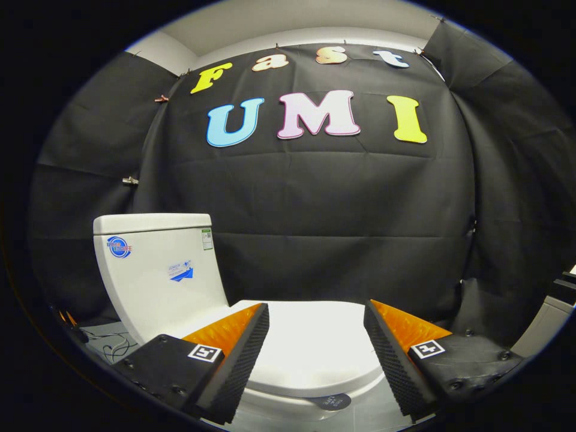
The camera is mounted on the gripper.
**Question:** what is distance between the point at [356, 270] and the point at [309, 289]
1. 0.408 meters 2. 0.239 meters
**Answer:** 2

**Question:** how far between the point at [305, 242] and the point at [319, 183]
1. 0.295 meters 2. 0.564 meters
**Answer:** 1

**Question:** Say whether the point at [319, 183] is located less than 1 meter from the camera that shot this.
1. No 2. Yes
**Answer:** 2

